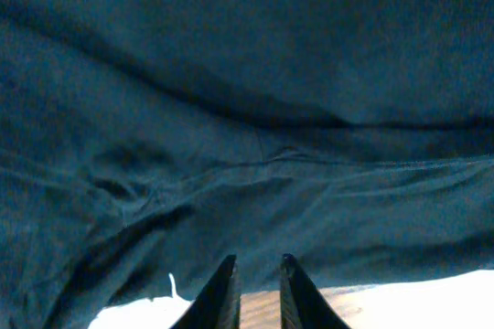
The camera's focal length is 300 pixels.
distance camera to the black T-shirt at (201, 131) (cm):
14
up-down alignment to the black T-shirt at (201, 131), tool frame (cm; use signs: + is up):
3
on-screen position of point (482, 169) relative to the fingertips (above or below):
above
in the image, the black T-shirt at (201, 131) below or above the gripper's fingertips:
above
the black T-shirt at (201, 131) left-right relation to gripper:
left
